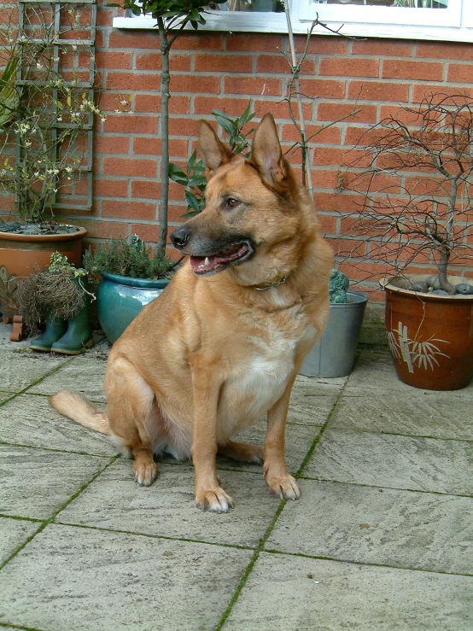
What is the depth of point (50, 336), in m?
5.367
